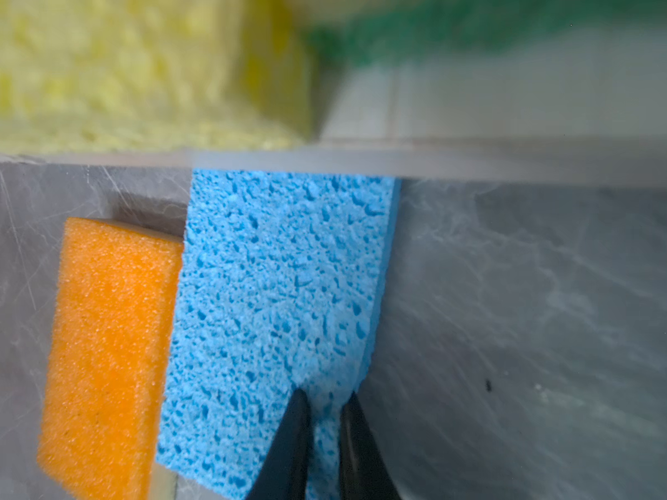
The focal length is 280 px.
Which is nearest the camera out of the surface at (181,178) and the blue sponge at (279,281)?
The blue sponge at (279,281) is nearer.
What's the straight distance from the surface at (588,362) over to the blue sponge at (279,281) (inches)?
Straight line: 3.6 inches.
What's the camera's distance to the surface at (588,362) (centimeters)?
Roughly 8.0 centimeters from the viewpoint.
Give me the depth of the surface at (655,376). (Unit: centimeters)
I'd say 7.6 centimeters.
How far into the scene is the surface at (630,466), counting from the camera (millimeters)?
Its depth is about 78 millimeters.
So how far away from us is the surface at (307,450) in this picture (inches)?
Somewhere near 3.3 inches.
